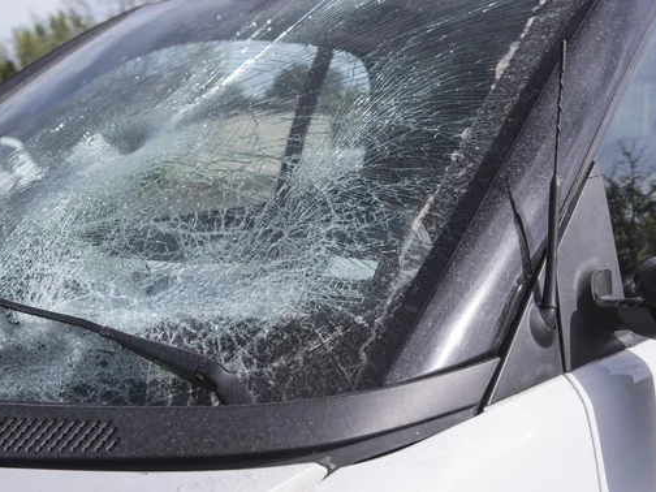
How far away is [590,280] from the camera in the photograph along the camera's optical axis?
1.36 metres

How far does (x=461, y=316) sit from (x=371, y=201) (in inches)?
11.4

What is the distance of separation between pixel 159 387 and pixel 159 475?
17 cm

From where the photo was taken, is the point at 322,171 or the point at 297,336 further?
the point at 322,171

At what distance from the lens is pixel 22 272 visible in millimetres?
1516

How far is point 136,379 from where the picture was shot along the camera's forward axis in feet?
4.12

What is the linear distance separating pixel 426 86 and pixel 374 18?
10.5 inches

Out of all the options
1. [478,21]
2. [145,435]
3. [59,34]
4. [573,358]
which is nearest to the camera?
[145,435]

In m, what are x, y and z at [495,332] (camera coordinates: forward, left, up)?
(1.22, -0.24, -0.12)

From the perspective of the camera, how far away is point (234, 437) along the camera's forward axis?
3.55 ft

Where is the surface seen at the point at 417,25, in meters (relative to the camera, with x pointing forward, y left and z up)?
(1.65, -0.17, 0.42)

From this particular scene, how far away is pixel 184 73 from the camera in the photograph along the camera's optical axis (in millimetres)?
1866

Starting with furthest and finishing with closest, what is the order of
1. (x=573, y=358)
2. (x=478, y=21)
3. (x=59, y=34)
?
(x=59, y=34), (x=478, y=21), (x=573, y=358)

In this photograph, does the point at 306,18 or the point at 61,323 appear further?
the point at 306,18

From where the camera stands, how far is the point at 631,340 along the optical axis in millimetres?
1428

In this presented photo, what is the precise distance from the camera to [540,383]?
125cm

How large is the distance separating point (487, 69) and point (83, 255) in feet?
2.55

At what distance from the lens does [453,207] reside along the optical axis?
51.7 inches

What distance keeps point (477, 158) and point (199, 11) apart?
103cm

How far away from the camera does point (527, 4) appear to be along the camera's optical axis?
1573 millimetres

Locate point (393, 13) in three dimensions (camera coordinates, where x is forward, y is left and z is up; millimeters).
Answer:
(1712, -131, 463)

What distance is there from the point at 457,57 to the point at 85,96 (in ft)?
2.97
